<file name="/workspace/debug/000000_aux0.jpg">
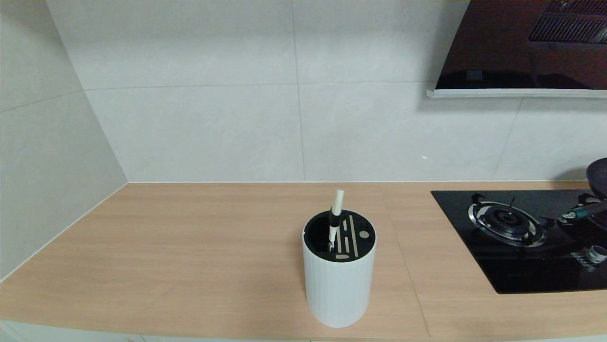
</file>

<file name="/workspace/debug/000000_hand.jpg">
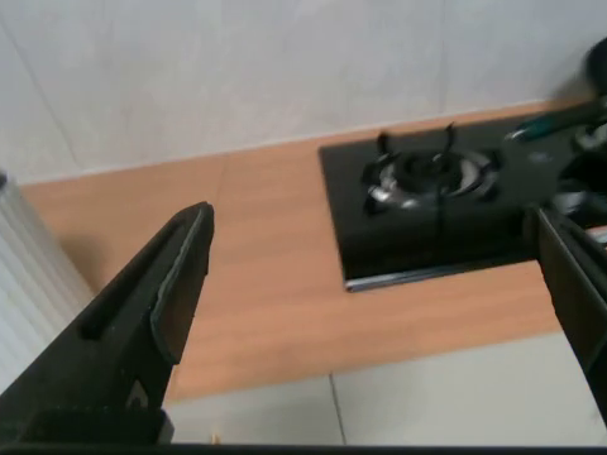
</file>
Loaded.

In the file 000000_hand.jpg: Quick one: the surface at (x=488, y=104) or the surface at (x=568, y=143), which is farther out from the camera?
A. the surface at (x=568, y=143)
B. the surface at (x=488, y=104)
B
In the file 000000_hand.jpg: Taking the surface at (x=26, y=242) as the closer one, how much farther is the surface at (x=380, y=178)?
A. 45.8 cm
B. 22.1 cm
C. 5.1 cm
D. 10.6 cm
B
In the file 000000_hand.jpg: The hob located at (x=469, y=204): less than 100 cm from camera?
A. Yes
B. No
A
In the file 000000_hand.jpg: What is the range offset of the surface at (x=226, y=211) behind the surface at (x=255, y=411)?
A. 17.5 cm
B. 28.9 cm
A
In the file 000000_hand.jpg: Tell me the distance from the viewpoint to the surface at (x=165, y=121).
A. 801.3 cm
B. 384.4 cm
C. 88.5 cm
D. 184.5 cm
C
